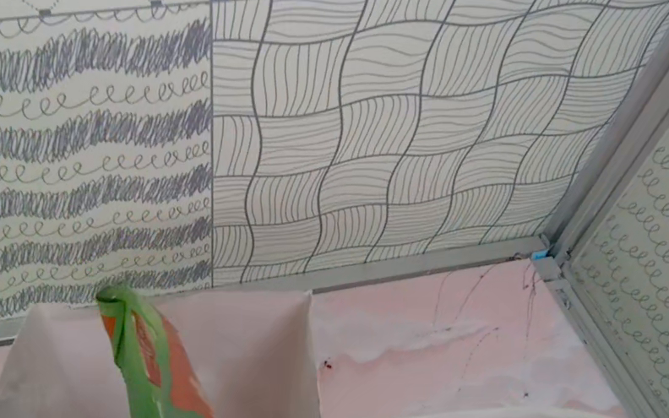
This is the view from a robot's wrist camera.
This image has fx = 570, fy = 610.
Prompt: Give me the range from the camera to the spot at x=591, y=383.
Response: It's roughly 0.55 m from the lens.

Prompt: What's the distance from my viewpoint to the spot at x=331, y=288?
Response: About 0.58 m from the camera.

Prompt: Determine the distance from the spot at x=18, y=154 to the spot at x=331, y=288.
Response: Looks like 0.32 m.

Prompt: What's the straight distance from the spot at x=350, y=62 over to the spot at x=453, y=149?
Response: Best guess: 0.15 m.

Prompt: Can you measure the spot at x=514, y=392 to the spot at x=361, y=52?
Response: Roughly 0.31 m in a straight line.

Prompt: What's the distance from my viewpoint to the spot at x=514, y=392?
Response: Its depth is about 0.53 m.

